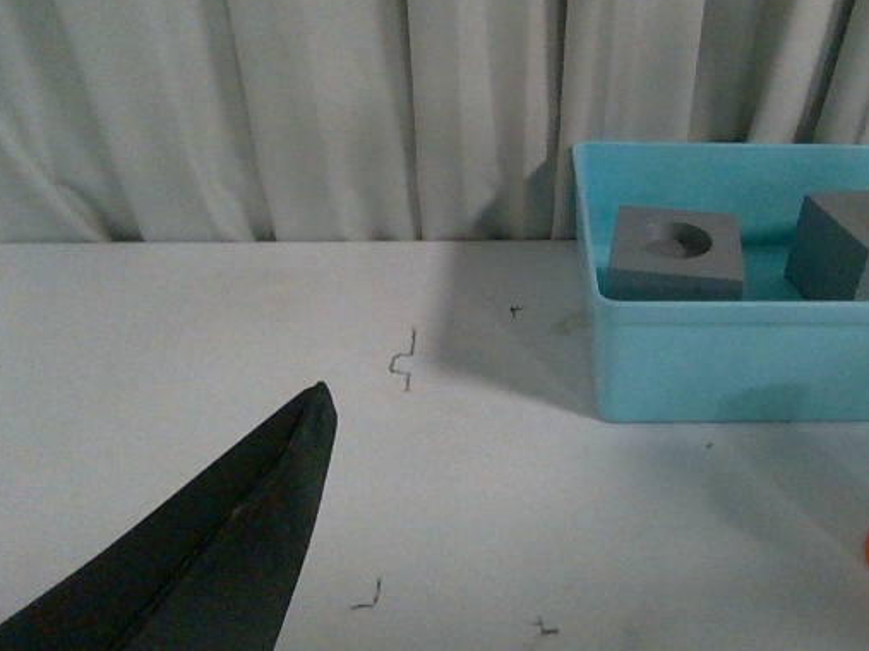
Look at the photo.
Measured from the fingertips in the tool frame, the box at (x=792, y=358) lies 0.15 m to the right, 0.19 m down and 0.24 m forward.
